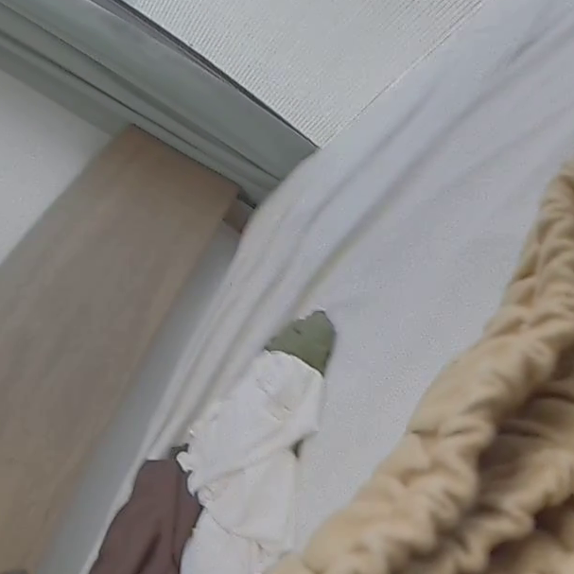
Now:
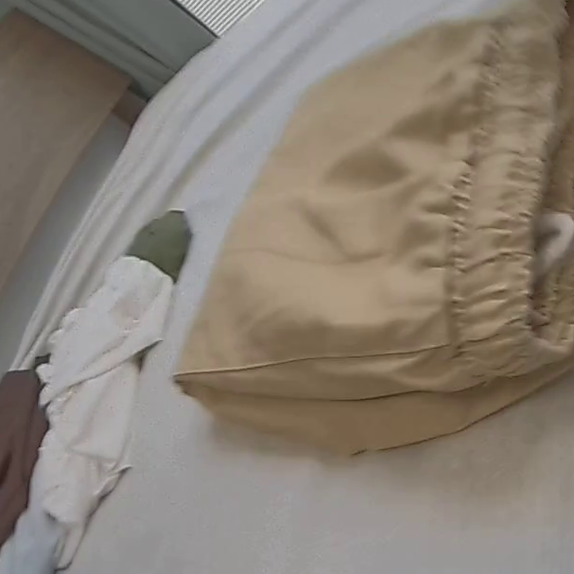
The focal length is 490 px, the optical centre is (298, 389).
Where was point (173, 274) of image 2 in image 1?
[321, 369]
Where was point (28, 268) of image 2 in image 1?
[151, 363]
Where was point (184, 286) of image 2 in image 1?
[335, 380]
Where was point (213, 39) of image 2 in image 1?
[314, 149]
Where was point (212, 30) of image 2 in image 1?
[312, 141]
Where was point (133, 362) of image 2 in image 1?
[291, 450]
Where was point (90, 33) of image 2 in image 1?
[200, 146]
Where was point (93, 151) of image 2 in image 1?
[207, 255]
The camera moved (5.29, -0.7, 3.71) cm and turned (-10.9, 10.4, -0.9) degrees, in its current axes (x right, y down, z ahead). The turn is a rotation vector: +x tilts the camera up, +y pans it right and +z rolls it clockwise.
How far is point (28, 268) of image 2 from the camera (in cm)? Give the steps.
Same point in image 1: (151, 363)
Lens distortion: too large to triangulate
Depth ≈ 98.4 cm
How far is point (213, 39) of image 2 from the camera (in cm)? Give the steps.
Same point in image 1: (314, 149)
Lens distortion: too large to triangulate
Depth ≈ 107.4 cm
